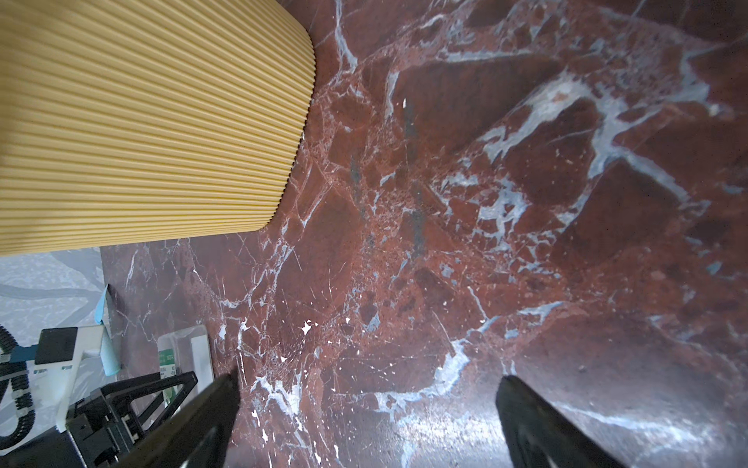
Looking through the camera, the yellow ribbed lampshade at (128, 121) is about 14.4 centimeters away.
